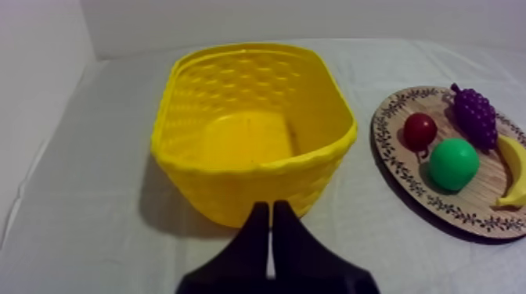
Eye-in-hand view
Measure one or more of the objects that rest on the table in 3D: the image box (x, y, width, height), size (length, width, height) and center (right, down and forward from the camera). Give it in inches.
1. yellow plastic basket: [151, 44, 206, 184]; [9.3, 7.5, 4.5]; [-0.5, -0.9, 14.0] in

